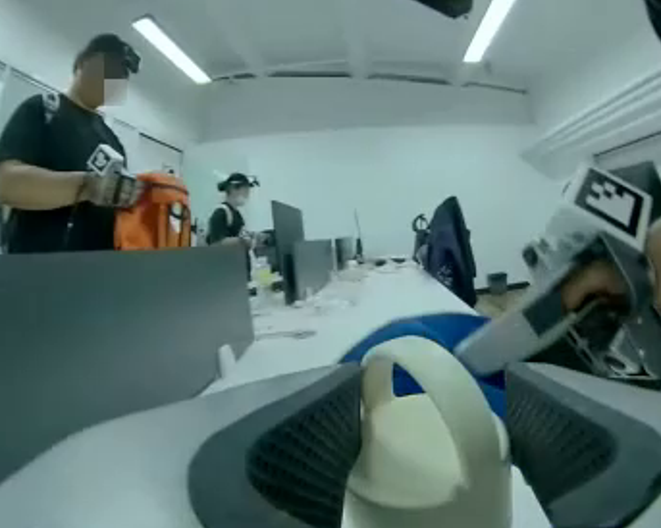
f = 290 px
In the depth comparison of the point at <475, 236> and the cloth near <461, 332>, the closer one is the cloth near <461, 332>.
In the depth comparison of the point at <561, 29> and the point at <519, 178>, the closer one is the point at <561, 29>.
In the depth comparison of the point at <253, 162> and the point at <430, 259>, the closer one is the point at <430, 259>.
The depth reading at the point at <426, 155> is 3.4m.
